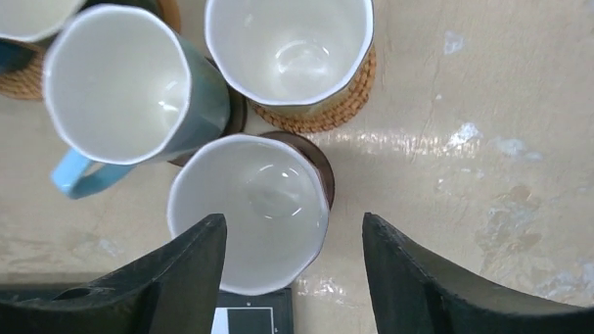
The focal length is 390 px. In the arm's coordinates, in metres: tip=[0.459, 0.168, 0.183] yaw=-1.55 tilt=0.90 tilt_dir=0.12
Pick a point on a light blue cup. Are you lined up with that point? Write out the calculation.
Light blue cup: pixel (133, 96)
Spot straight below the gripper: (319, 202)
Offset right in the picture: about -0.118 m
Offset up in the picture: about 0.071 m
Picture right, in the arm's axes = (cos(yaw), sin(yaw)) = (cos(-1.55), sin(-1.55)) = (0.021, -1.000)
Picture up, in the arm's axes = (-sin(yaw), cos(yaw)) = (1.000, 0.021)
Move = offset right * picture right + offset up * picture up = -0.118 * (0.021, -1.000) + 0.071 * (1.000, 0.021) = (0.069, 0.119) m
Target = tip + move = (0.459, 0.168) + (0.069, 0.119) = (0.528, 0.287) m
Distance to move = sqrt(0.069^2 + 0.119^2) = 0.138 m
Lined up (within 0.02 m)? 0.138 >= 0.02, so no
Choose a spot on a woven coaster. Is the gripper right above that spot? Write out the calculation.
Woven coaster: pixel (340, 114)
Spot straight below the gripper: (319, 202)
Offset right in the picture: about 0.016 m
Offset up in the picture: about 0.069 m
Picture right, in the arm's axes = (cos(yaw), sin(yaw)) = (cos(-1.55), sin(-1.55)) = (0.021, -1.000)
Picture up, in the arm's axes = (-sin(yaw), cos(yaw)) = (1.000, 0.021)
Move = offset right * picture right + offset up * picture up = 0.016 * (0.021, -1.000) + 0.069 * (1.000, 0.021) = (0.069, -0.015) m
Target = tip + move = (0.459, 0.168) + (0.069, -0.015) = (0.528, 0.153) m
Distance to move = sqrt(0.069^2 + (-0.015)^2) = 0.071 m
Lined up (within 0.02 m)? 0.071 >= 0.02, so no
